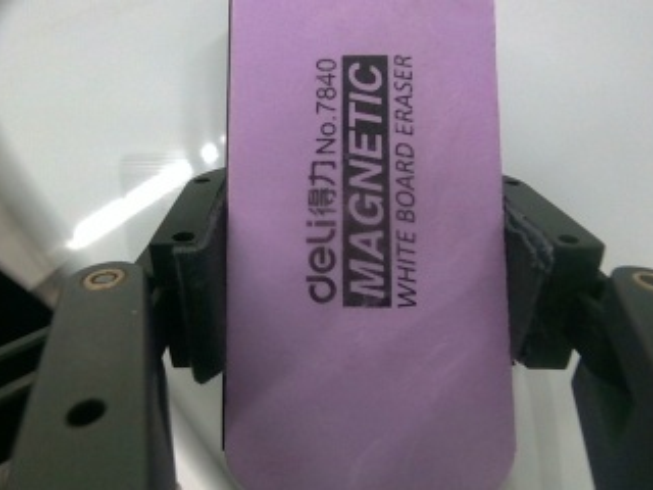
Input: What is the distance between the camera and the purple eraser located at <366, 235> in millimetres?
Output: 93
